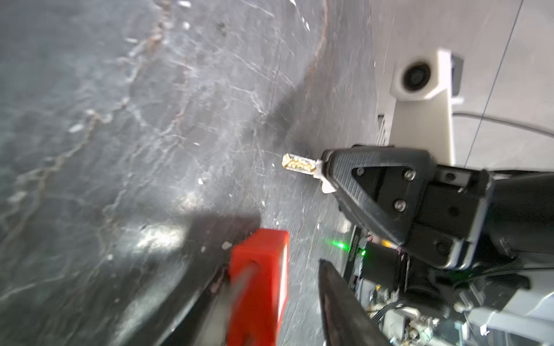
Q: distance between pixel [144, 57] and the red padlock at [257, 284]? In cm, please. 9.4
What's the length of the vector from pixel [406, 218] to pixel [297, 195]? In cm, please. 7.9
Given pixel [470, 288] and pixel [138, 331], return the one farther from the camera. pixel [470, 288]
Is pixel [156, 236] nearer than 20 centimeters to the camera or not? Yes
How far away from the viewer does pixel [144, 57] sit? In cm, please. 6.6
